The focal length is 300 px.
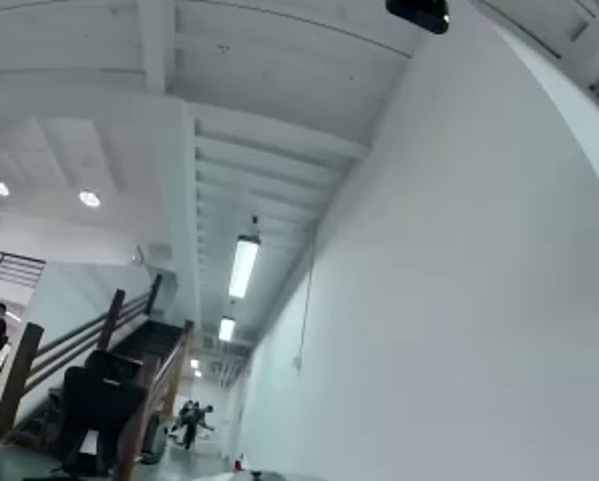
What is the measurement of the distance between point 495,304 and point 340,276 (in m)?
1.120

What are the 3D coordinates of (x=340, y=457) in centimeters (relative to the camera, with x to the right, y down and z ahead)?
(18.5, 83.1, 98.4)

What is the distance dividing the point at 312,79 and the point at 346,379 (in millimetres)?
1542

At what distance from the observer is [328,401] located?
1.304m

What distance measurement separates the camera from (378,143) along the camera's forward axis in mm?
1689

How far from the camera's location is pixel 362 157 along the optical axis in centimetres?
185.1

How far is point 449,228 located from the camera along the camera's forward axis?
2.843ft

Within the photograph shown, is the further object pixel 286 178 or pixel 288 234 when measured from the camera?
pixel 288 234

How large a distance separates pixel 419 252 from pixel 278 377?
6.668ft

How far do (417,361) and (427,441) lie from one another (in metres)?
0.231

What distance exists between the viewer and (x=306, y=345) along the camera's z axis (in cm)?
196.9

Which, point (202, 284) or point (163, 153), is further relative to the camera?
point (202, 284)

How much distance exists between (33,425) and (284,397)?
2716mm

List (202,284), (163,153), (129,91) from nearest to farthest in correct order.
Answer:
1. (129,91)
2. (163,153)
3. (202,284)

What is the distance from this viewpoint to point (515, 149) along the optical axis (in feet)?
2.207

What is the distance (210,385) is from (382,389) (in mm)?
4613

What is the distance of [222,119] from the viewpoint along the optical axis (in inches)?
68.20

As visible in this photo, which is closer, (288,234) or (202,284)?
(288,234)

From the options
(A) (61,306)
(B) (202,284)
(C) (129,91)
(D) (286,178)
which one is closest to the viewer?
(C) (129,91)

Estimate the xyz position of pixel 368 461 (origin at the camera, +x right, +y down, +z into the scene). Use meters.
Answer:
(0.248, 0.698, 0.806)

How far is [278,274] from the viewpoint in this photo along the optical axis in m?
3.437

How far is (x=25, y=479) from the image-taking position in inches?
39.60

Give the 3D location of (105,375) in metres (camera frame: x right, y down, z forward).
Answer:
(-1.062, 0.690, 1.333)
